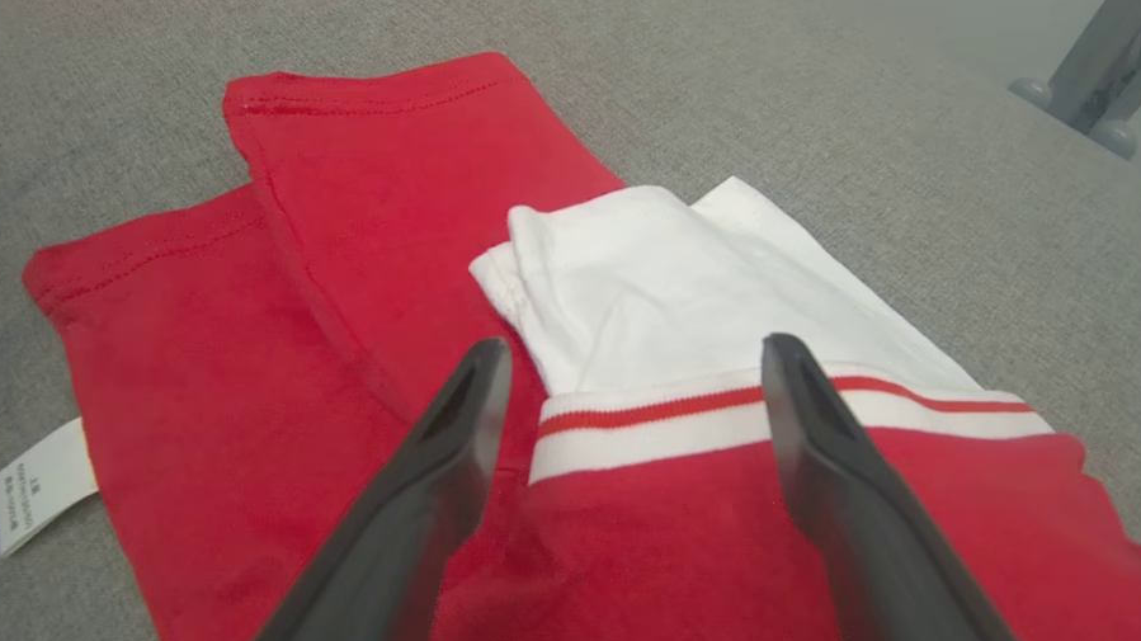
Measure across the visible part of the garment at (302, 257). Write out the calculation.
Physical span ≈ 18.2 cm
Edge pixels: (104, 497), (466, 59)
Span in the image = √((466 - 104)² + (497 - 59)²) = 568 px
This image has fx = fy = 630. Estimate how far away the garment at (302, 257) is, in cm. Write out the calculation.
Distance from the camera = focal length × physical span / span in the image = 630 × 18.2 / 568 = 20.2 cm
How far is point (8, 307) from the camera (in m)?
0.195
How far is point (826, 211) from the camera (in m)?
0.229
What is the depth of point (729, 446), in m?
0.112
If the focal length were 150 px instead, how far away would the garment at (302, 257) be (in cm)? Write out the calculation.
Distance from the camera = focal length × physical span / span in the image = 150 × 18.2 / 568 = 4.8 cm
